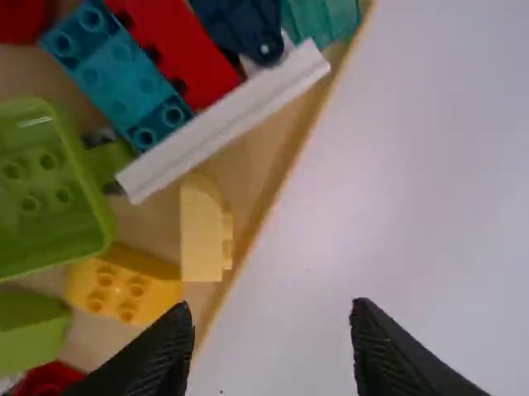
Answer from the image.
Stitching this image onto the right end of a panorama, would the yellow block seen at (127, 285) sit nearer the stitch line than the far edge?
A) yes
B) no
A
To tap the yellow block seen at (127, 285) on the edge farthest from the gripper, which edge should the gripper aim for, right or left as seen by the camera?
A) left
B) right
A
